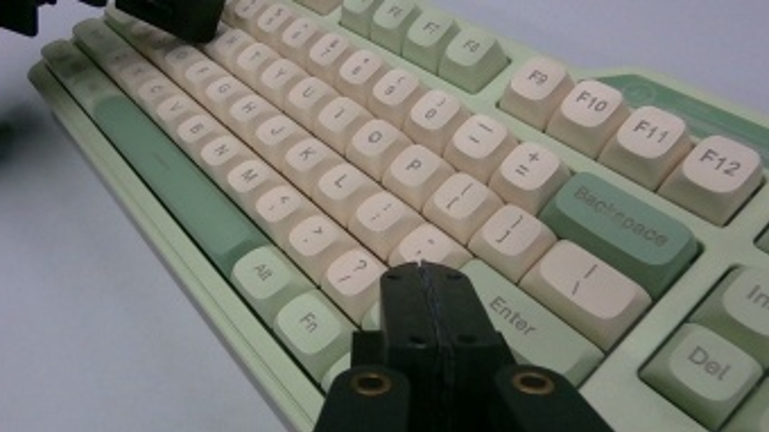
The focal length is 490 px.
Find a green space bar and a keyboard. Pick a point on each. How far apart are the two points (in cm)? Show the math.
Green space bar: pixel (220, 227), depth ≈ 15.9 cm
Keyboard: pixel (342, 143), depth ≈ 16.9 cm
Difference in the image plane ≈ 4.9 cm
Depth difference = 16.9 − 15.9 = 1.0 cm
Total distance = √(difference in the image plane² + depth difference²) = √(4.9² + 1.0²) = 5.0 cm
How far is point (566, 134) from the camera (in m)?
0.146
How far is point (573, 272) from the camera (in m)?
0.123
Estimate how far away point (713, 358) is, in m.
0.106
